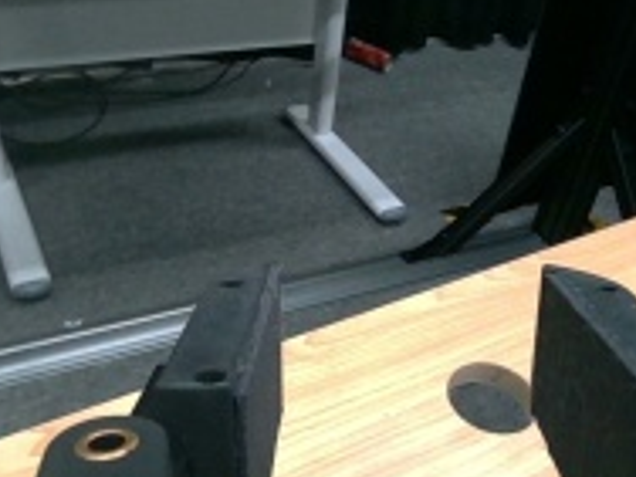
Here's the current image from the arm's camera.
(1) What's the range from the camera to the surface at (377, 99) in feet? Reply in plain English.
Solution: In camera coordinates, the surface at (377, 99) has a depth of 6.8 feet.
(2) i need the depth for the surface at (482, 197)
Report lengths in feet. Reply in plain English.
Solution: The estimated depth of the surface at (482, 197) from the camera is 4.8 feet.
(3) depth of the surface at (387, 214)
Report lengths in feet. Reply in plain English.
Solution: From the lens, the surface at (387, 214) is about 5.2 feet away.
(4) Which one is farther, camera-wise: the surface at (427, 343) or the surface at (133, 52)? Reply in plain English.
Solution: Given the surface at (427, 343) and the surface at (133, 52), the farther one from the lens is the surface at (133, 52).
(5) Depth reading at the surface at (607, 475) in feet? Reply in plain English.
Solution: From the viewpoint of this photo, the surface at (607, 475) is 0.3 feet away.
